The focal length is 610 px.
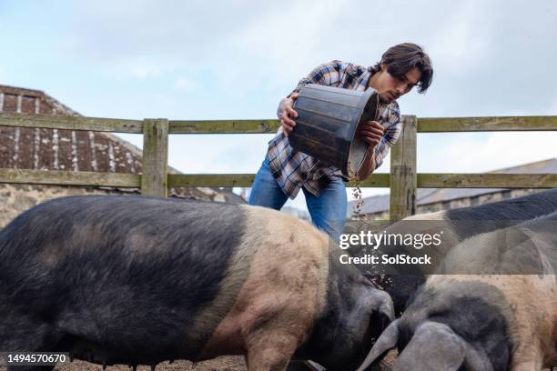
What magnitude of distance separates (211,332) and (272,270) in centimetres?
37

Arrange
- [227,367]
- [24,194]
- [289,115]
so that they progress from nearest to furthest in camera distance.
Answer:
[289,115] < [227,367] < [24,194]

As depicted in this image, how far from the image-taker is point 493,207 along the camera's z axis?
3.71m

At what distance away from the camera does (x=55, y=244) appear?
270cm

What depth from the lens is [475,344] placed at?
7.46ft

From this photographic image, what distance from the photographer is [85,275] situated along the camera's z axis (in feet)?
8.66

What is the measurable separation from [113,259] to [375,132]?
1641 mm

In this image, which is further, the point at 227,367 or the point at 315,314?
the point at 227,367

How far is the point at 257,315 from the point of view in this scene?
2.60m

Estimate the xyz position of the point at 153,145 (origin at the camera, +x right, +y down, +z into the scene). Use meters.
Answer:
(-1.25, -0.39, 6.13)

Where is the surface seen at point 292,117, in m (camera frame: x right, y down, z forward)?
(0.08, -0.37, 3.35)

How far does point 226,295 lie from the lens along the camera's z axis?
2635 mm

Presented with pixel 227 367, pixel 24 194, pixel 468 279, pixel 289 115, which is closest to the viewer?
pixel 468 279

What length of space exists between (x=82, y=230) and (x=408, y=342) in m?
1.47

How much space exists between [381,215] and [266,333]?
34.9 metres

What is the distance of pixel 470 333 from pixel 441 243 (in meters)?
1.37

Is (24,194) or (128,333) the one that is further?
(24,194)

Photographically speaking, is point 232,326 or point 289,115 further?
point 289,115

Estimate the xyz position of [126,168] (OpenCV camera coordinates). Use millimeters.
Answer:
(-3264, -363, 13234)

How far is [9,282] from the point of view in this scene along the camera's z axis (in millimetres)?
2662

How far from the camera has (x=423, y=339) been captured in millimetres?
2176

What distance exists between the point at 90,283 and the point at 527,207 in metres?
2.57

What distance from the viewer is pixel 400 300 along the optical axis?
11.6ft
